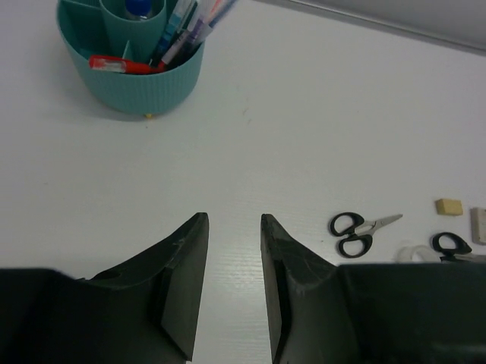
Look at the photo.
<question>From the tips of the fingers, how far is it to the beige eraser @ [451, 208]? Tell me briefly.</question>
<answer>I'd put it at 407 millimeters.</answer>
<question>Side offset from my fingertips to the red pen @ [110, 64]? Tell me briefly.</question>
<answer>122 millimeters left, approximately.</answer>
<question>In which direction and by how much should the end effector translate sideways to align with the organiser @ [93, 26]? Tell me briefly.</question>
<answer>158 millimeters left or so.</answer>
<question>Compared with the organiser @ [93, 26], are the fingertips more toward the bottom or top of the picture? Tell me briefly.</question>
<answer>The fingertips are nearer the bottom of the picture than the organiser @ [93, 26].</answer>
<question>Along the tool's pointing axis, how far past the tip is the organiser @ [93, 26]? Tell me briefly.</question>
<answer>252 millimeters from the fingertips.</answer>
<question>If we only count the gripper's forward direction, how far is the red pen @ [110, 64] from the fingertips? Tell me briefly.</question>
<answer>Estimated 185 millimeters.</answer>
